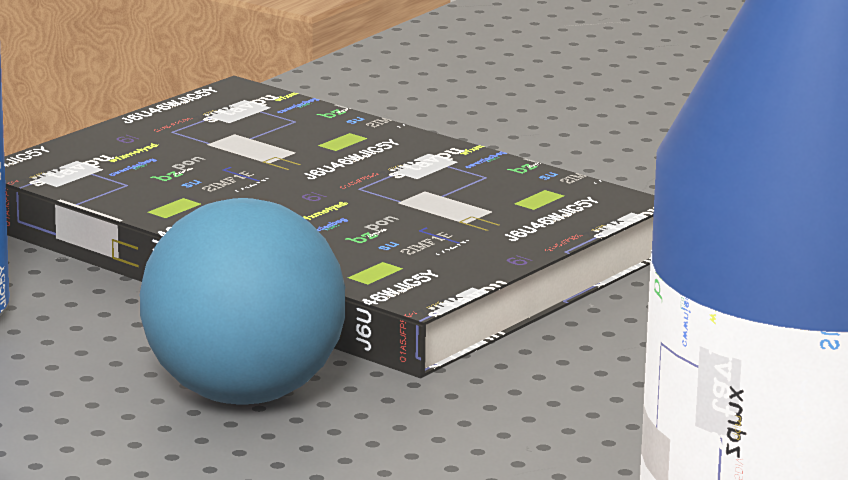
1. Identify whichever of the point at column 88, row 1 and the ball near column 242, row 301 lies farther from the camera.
the point at column 88, row 1
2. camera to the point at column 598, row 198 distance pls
94.1 centimeters
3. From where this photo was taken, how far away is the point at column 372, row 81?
109.6 centimeters
